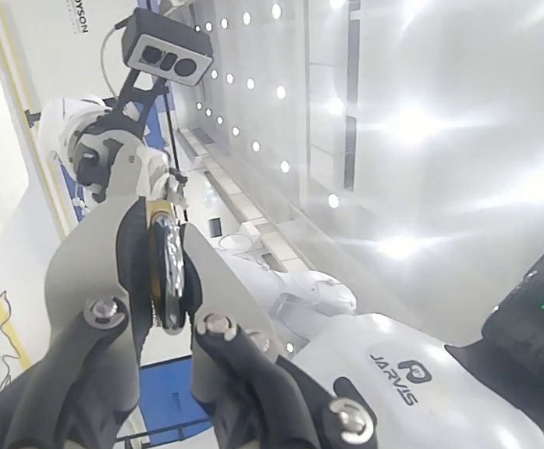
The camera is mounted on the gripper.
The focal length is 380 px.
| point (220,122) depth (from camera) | 317 inches |
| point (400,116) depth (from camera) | 208 inches |
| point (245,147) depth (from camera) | 317 inches |
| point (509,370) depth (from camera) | 22 inches |
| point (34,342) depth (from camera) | 75 inches |
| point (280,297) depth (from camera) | 27 inches |
